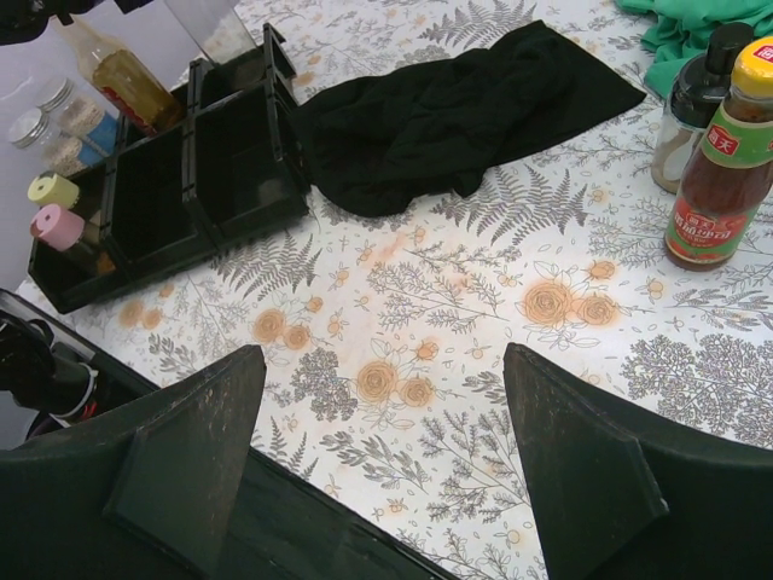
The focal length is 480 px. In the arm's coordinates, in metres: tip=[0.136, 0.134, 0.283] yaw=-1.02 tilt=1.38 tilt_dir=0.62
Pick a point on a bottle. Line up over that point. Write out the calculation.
Bottle: at (728, 174)
Where the gripper would land: (504, 473)
Gap right in the picture ≈ 0.173 m
Gap up in the picture ≈ 0.153 m
Picture right, in the arm's axes = (cos(yaw), sin(yaw)) = (cos(-1.02), sin(-1.02)) = (0.523, -0.852)
Picture up, in the arm's axes = (-sin(yaw), cos(yaw)) = (0.852, 0.523)
Move = gap right * picture right + gap up * picture up = 0.173 * (0.523, -0.852) + 0.153 * (0.852, 0.523) = (0.221, -0.067) m
New position = tip + move = (0.136, 0.134) + (0.221, -0.067) = (0.357, 0.067) m
Distance to move = sqrt(0.221^2 + (-0.067)^2) = 0.231 m
Lined up to begin with (within 0.02 m)? 0.231 >= 0.02, so no
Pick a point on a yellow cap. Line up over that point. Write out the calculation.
Yellow cap: at (753, 71)
Where the gripper would land: (504, 473)
Gap right in the picture ≈ 0.172 m
Gap up in the picture ≈ 0.165 m
Picture right, in the arm's axes = (cos(yaw), sin(yaw)) = (cos(-1.02), sin(-1.02)) = (0.523, -0.852)
Picture up, in the arm's axes = (-sin(yaw), cos(yaw)) = (0.852, 0.523)
Move = gap right * picture right + gap up * picture up = 0.172 * (0.523, -0.852) + 0.165 * (0.852, 0.523) = (0.231, -0.060) m
New position = tip + move = (0.136, 0.134) + (0.231, -0.060) = (0.367, 0.074) m
Distance to move = sqrt(0.231^2 + (-0.060)^2) = 0.239 m
Lined up to begin with (within 0.02 m)? 0.239 >= 0.02, so no
